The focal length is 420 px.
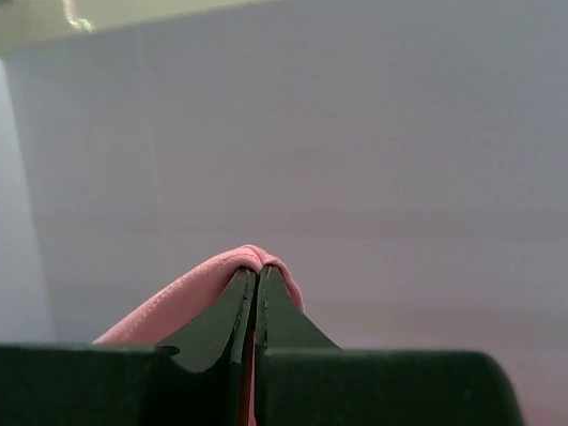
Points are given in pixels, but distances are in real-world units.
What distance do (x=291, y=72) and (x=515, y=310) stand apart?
59.1cm

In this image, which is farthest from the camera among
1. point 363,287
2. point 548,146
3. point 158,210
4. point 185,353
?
point 158,210

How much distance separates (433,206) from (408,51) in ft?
0.876

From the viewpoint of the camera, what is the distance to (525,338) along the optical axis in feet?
2.464

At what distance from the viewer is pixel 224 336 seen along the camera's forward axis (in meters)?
0.082

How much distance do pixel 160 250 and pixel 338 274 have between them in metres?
0.407

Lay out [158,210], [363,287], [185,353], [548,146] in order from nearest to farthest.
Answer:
[185,353] → [548,146] → [363,287] → [158,210]

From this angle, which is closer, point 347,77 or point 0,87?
point 347,77

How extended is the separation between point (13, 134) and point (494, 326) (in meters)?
1.145

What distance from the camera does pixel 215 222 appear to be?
2.922ft

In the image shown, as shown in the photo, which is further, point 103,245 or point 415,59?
point 103,245

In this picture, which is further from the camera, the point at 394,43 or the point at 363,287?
the point at 363,287

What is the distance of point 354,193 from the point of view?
78.8 cm

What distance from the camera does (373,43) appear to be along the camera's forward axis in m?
0.722

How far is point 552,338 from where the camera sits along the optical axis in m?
0.737

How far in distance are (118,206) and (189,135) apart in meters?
0.255

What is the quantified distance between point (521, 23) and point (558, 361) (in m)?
0.578

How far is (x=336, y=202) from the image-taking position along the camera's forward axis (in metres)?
0.803

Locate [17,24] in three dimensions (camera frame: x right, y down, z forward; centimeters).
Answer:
(-69.8, -49.4, 109.0)

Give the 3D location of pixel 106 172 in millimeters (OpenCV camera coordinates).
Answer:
(-405, -91, 950)

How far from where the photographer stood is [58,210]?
40.06 inches

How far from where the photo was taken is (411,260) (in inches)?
30.86

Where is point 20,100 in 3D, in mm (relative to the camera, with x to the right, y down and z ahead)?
(-626, -268, 985)
